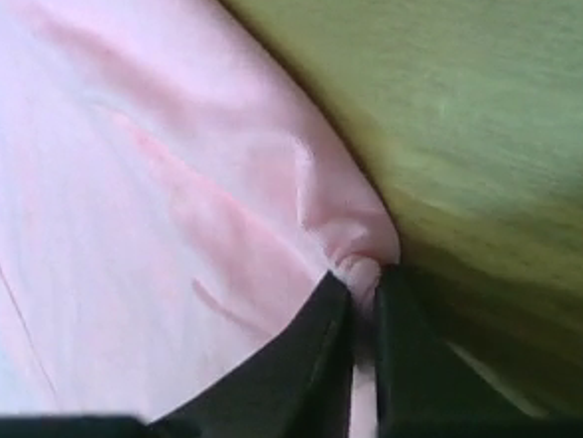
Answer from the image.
[request] quick q: the point at (413,393) under 15cm from the cam?
A) Yes B) No
[reply] A) Yes
[request] Is the point at (6,28) more than 10cm from where the picture was taken?
A) Yes B) No
[reply] A) Yes
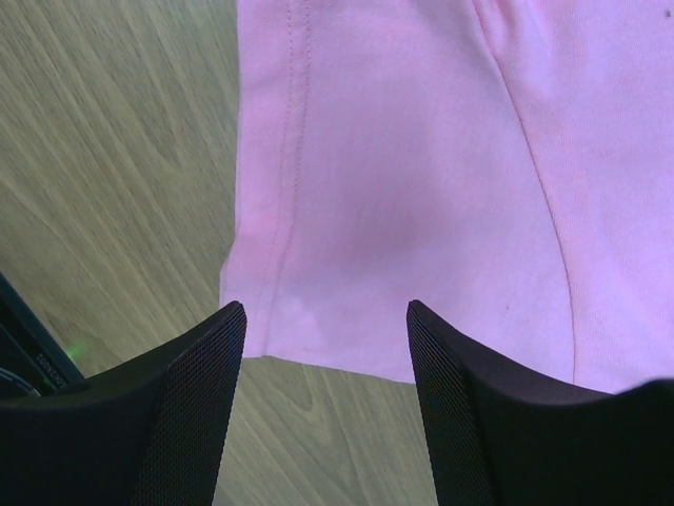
[request] quick q: the point at (385,105) under 7.3cm from the cam?
A) No B) Yes
[reply] A) No
[request] Is the point at (477,326) more than 10cm from where the picture was taken?
A) No B) Yes
[reply] B) Yes
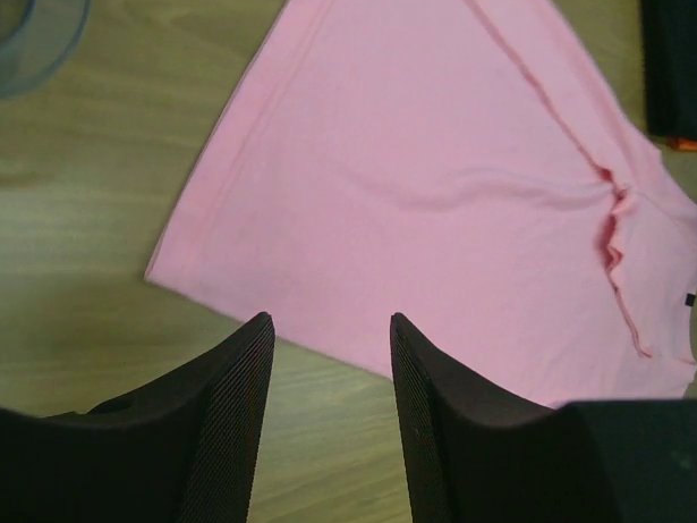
[request] quick q: the point at (205,120) under 40cm from the cam?
A) Yes B) No
[reply] A) Yes
[request] Is the point at (428,494) more than 5.1cm from where the picture was taken?
A) No B) Yes
[reply] B) Yes
